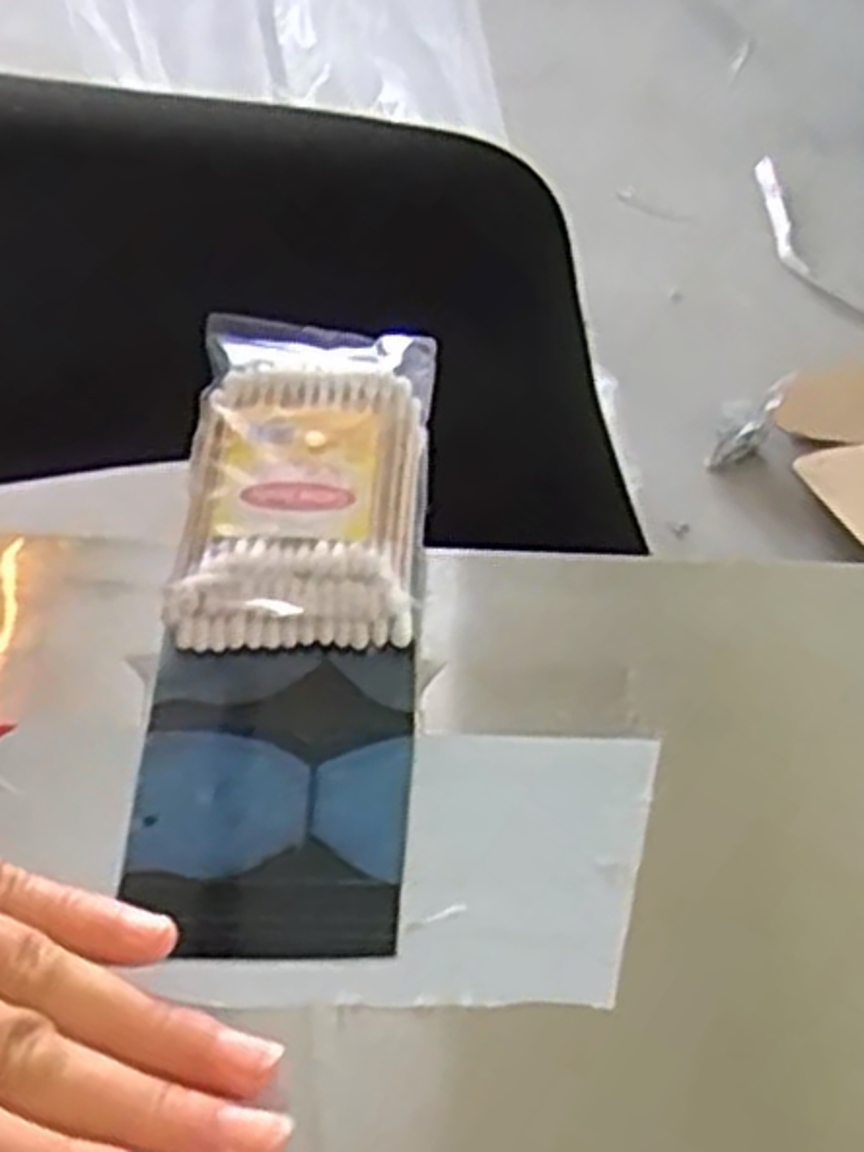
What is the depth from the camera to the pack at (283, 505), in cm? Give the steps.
Opposite edges: (300, 326), (300, 649)
Actual size across the line of sight ≈ 8.8 cm
Size in the image = 649 − 326 = 323 px
Focal length ≈ 1290 px
Depth = focal length × actual size ÷ size in the image = 1290 × 8.8 ÷ 323 = 35.1 cm
